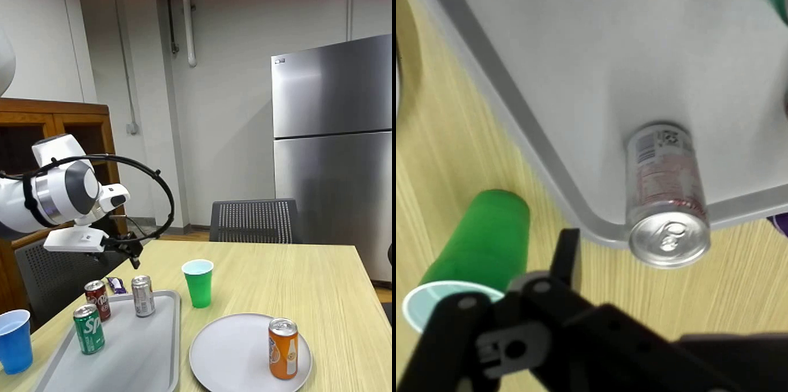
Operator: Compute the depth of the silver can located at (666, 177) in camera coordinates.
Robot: 278 mm
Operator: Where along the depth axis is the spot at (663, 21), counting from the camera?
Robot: 281 mm
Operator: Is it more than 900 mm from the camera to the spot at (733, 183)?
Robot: No
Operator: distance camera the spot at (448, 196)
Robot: 404 mm
